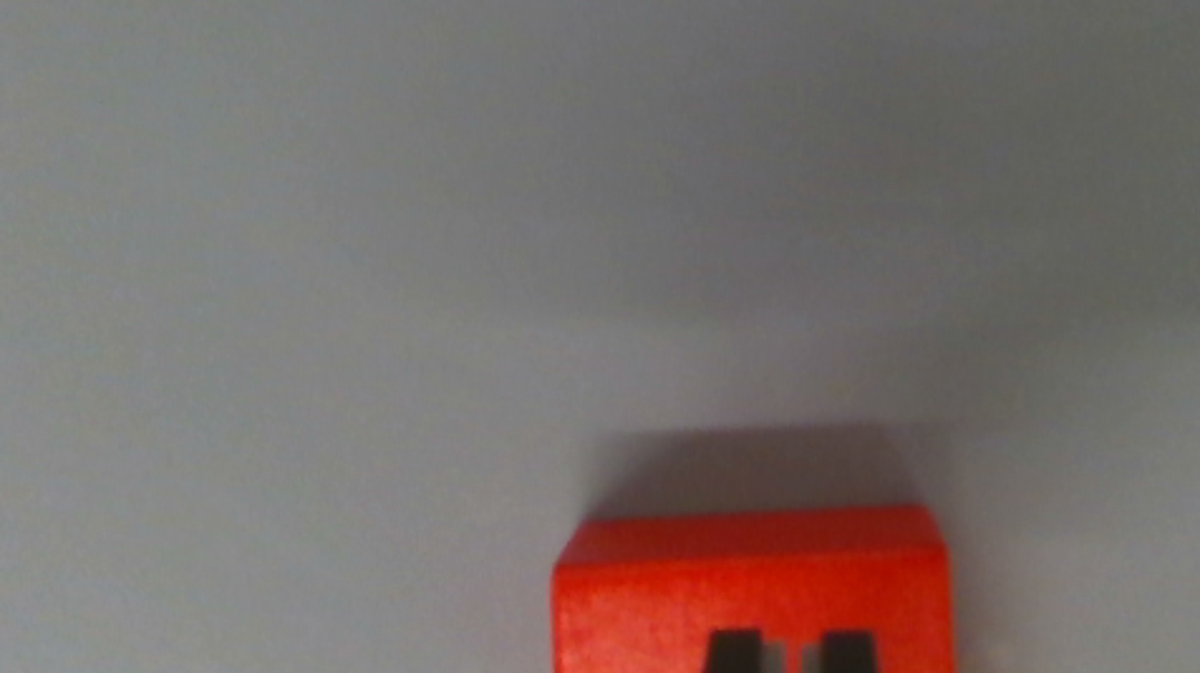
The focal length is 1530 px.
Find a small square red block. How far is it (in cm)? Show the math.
Pixel: (644, 586)
Edge pixels: (553, 627), (949, 627)
Apparent size = 949 - 553 = 396 px
Physical size ≈ 4.3 cm
Distance from the camera = focal length · physical size / apparent size = 1530 · 4.3 / 396 = 16.6 cm
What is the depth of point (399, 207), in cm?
18.6
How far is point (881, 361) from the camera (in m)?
0.187
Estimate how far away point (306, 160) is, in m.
0.185
